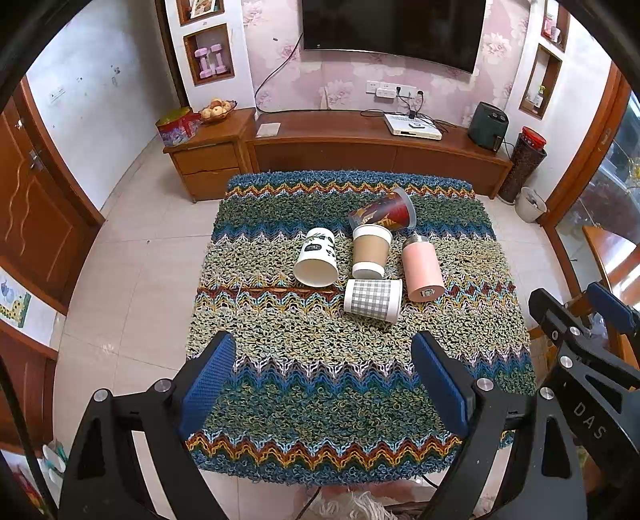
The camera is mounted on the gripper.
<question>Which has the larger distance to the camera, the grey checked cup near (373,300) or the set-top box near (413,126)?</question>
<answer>set-top box</answer>
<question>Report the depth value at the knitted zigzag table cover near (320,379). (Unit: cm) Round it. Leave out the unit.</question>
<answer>35</answer>
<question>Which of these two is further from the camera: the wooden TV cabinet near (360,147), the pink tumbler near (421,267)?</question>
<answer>wooden TV cabinet</answer>
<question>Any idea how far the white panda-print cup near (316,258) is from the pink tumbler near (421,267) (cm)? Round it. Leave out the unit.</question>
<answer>17</answer>
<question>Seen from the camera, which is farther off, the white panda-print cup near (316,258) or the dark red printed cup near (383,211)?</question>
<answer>dark red printed cup</answer>
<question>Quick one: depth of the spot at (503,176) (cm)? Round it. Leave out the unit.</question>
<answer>130</answer>
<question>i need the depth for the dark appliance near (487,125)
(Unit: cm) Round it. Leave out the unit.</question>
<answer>111</answer>
